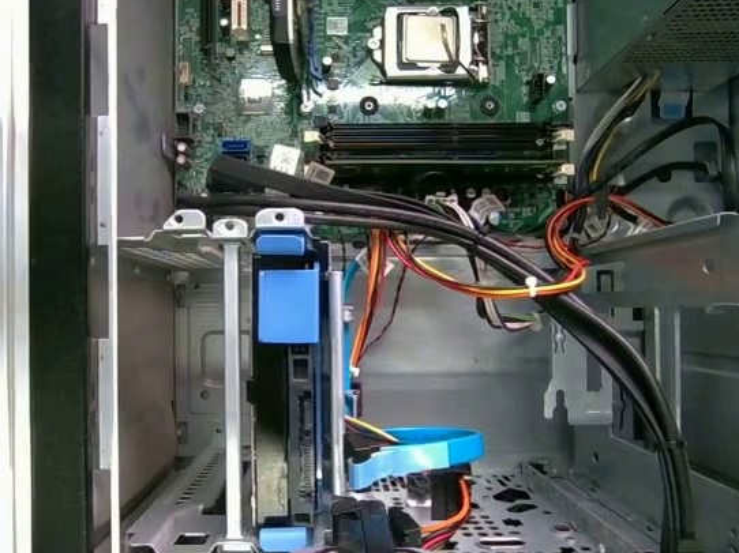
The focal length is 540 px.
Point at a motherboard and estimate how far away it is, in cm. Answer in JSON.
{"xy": [406, 85], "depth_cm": 33.2}
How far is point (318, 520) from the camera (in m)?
0.19
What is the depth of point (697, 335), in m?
0.23
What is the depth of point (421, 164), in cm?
29.5
